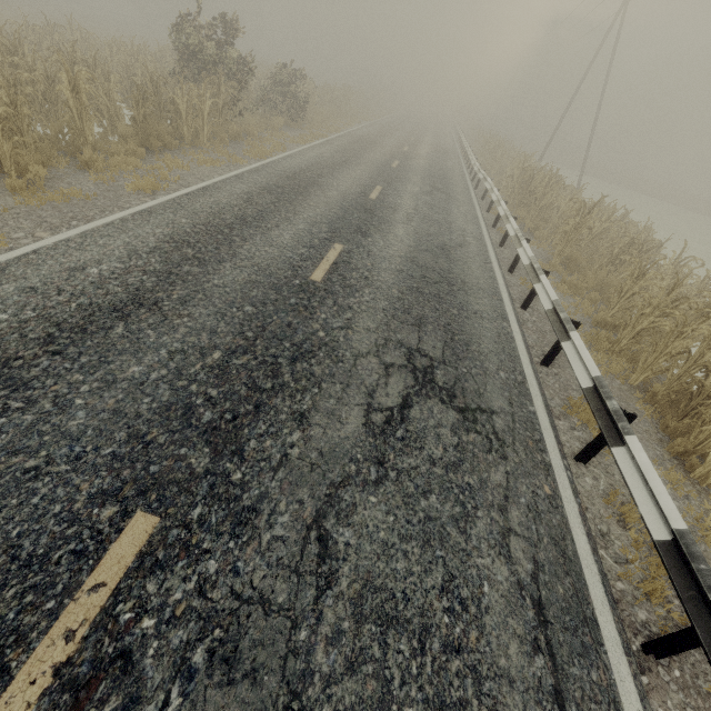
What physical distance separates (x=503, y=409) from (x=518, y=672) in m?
2.73

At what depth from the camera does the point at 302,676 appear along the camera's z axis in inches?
82.4

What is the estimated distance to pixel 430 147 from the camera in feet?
78.3

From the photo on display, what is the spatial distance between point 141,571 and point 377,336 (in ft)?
11.8

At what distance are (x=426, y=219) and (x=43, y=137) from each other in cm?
953

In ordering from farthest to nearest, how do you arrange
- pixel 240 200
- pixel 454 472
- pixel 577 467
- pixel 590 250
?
1. pixel 590 250
2. pixel 240 200
3. pixel 577 467
4. pixel 454 472

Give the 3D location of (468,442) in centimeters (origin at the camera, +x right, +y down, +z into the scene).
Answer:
(125, 96, 393)

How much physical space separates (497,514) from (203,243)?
571 centimetres

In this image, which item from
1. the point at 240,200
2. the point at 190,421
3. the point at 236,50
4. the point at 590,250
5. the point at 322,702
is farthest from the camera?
the point at 236,50

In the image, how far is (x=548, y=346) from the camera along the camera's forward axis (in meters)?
6.62

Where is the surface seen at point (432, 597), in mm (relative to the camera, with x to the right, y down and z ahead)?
(569, 1782, 2621)

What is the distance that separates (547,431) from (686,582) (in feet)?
6.70

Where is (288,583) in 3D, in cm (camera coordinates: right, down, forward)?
(-46, 156, 243)

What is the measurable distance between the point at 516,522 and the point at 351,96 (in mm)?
34240

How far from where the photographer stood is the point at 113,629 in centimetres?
204

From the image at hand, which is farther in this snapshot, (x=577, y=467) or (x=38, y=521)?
(x=577, y=467)

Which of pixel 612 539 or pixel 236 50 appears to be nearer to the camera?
pixel 612 539

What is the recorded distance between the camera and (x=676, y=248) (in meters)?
22.5

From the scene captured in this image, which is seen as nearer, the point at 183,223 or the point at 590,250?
the point at 183,223

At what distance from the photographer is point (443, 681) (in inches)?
89.0

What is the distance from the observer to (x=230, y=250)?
19.4ft

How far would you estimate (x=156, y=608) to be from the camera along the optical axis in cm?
216
